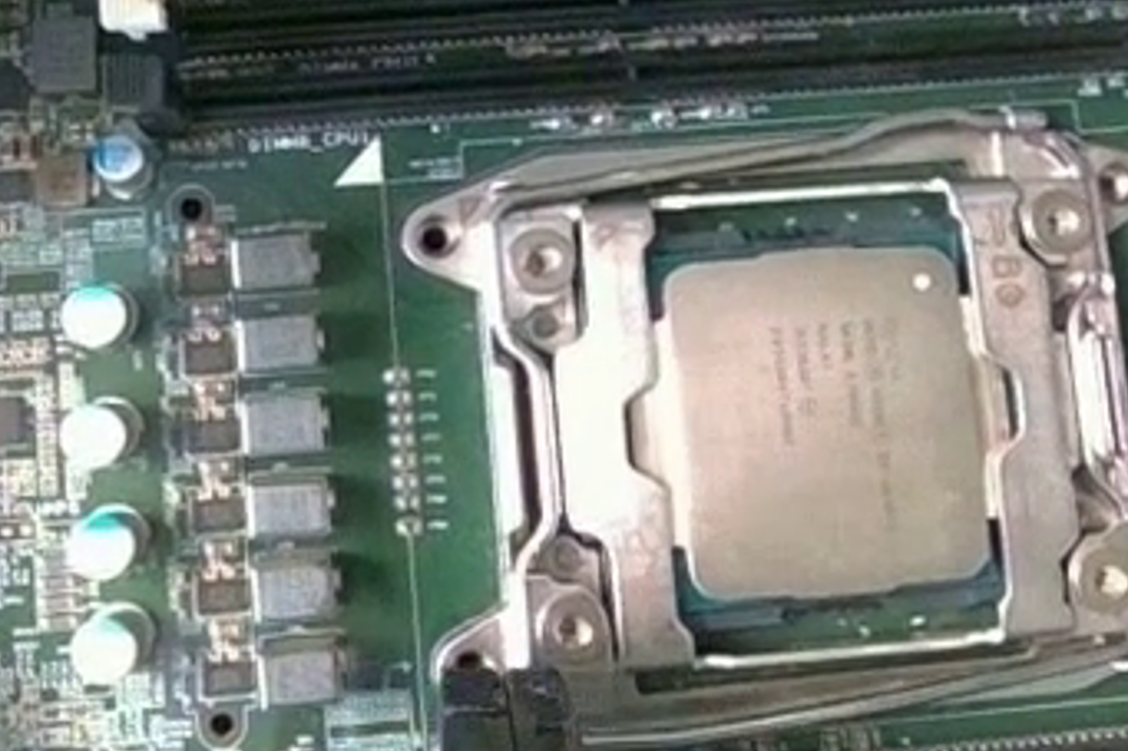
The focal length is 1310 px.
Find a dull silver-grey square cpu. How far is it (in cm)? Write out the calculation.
Location: (831, 411)
Edge pixels: (635, 433), (985, 413)
Size in the image = sqrt((985 - 635)**2 + (433 - 413)**2) = 351 px
Actual size ~ 4.5 cm
Depth = focal length * actual size / size in the image = 1310 * 4.5 / 351 = 16.8 cm
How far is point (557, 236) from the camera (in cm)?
16.9
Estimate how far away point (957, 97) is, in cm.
18.0
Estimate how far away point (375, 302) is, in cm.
17.4
